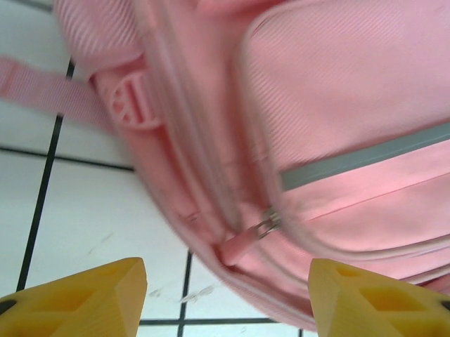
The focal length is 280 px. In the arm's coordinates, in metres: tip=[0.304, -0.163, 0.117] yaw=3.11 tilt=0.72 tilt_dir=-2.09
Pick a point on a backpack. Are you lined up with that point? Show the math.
Backpack: pixel (337, 105)
Where the gripper would land if it went straight down: (165, 241)
Gap right in the picture ≈ 0.070 m
Gap up in the picture ≈ 0.076 m
Picture right, in the arm's axes = (cos(yaw), sin(yaw)) = (cos(3.11), sin(3.11)) = (-1.000, 0.032)
Picture up, in the arm's axes = (-sin(yaw), cos(yaw)) = (-0.032, -1.000)
Move = gap right × picture right + gap up × picture up = 0.070 × (-1.000, 0.032) + 0.076 × (-0.032, -1.000) = (-0.072, -0.074) m
New position = tip + move = (0.304, -0.163) + (-0.072, -0.074) = (0.232, -0.237) m
Distance to move = √((-0.072)² + (-0.074)²) = 0.103 m
Lined up (within 0.02 m)? 0.103 ≥ 0.02, so no
